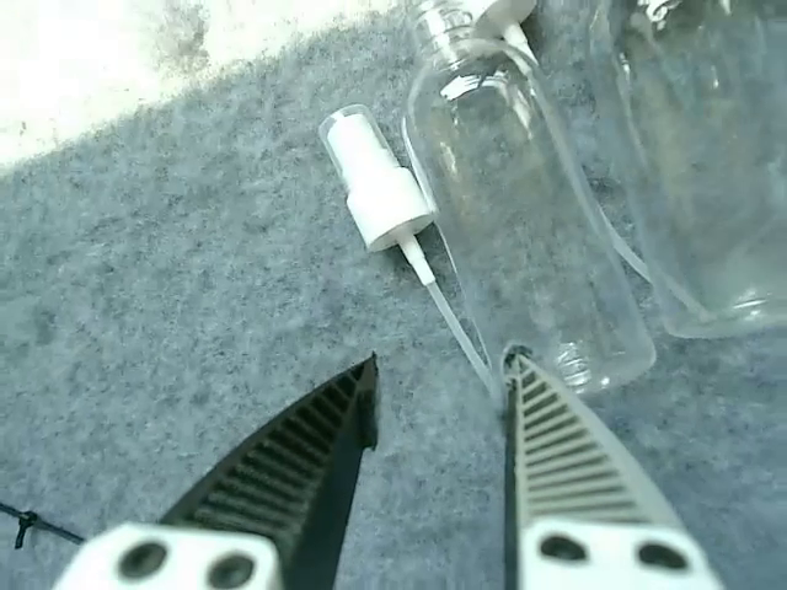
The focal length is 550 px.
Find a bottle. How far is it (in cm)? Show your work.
Position in the image: (542, 279)
Edges: (439, 227), (580, 170)
Apparent size = sqrt((580 - 439)^2 + (227 - 170)^2) = 152 px
True size: about 4.6 cm
Distance = focal length * true size / apparent size = 550 * 4.6 / 152 = 16.6 cm
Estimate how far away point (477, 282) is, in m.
0.174
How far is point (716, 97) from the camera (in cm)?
15.9
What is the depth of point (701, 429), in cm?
16.2
